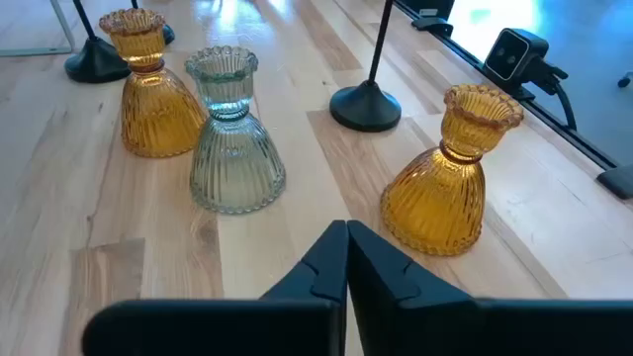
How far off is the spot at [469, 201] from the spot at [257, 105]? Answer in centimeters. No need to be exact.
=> Just about 22 cm.
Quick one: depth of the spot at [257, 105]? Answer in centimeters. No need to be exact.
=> I'd estimate 32 cm.
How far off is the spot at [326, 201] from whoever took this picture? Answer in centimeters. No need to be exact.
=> Its depth is about 24 cm.
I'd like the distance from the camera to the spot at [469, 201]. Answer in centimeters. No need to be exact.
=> That's 20 cm.
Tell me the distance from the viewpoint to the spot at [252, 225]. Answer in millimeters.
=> Around 223 mm.
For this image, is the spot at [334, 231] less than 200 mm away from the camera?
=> yes
